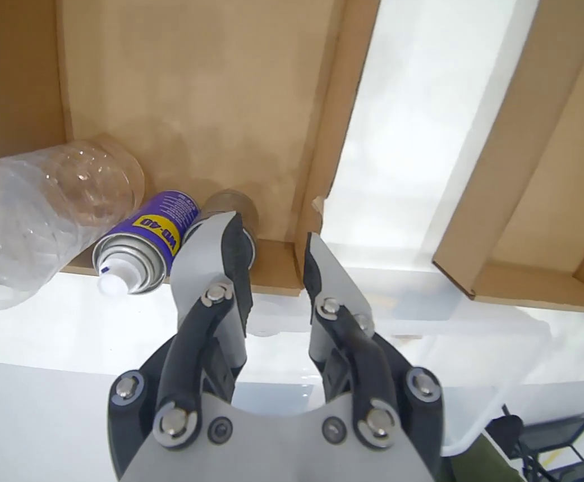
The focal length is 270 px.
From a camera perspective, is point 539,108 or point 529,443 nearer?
point 539,108

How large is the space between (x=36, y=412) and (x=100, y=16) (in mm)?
1373

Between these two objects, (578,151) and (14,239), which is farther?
(578,151)

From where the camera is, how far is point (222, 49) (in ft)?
0.620

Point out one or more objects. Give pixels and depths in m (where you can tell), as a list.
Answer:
- blue spray can (150, 233): 0.155 m
- open brown cardboard box (181, 54): 0.188 m
- clear plastic bottle (31, 223)

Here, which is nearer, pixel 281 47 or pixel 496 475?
pixel 281 47

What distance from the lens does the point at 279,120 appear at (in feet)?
0.703

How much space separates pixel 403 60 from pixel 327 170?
115 millimetres

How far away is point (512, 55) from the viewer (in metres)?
0.207

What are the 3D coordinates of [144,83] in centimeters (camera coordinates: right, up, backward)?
(-11.1, 11.9, -19.4)

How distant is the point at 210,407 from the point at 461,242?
0.262m

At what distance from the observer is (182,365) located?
0.234 feet

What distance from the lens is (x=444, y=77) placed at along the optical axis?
0.699ft

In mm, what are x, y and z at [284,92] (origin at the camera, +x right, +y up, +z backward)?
(-6, 114, -206)

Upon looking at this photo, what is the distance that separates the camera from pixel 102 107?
19.9 centimetres

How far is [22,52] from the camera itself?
15.3 cm

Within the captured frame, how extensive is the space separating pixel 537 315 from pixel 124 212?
49.2 cm

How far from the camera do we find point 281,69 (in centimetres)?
19.8
